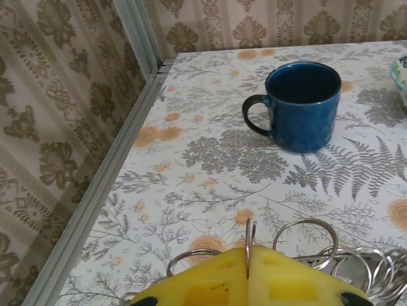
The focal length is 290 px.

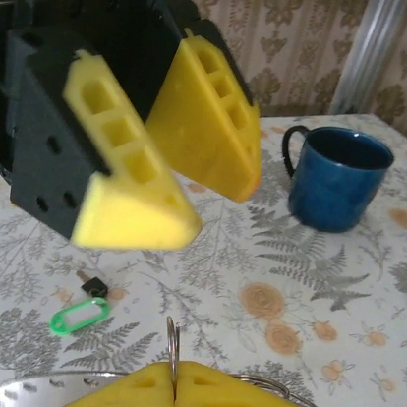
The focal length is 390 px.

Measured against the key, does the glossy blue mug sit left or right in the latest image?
right
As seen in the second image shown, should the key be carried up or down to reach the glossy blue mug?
up
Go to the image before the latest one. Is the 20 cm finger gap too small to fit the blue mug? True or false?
false
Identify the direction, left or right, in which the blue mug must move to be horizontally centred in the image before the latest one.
left
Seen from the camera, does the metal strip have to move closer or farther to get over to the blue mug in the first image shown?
closer
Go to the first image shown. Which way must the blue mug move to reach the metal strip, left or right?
left
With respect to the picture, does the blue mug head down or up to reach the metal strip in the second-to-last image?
up
